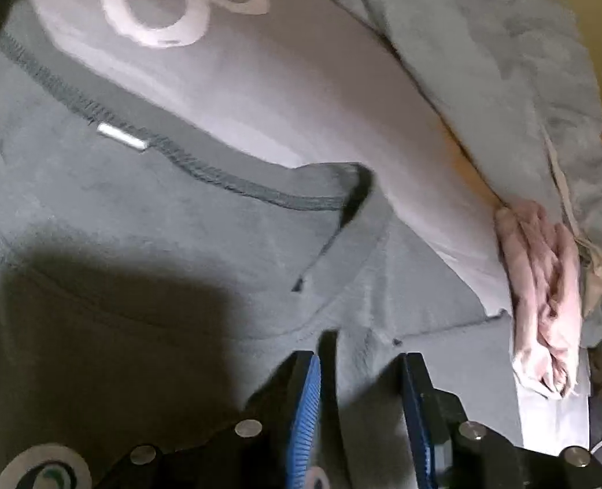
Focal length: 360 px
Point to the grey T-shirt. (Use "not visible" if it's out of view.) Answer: [141, 254]
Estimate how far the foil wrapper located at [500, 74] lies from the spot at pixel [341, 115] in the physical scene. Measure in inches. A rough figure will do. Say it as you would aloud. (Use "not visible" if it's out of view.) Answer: not visible
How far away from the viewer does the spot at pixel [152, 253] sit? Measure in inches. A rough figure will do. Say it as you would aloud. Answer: Four inches
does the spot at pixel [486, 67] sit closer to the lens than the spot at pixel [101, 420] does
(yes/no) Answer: No
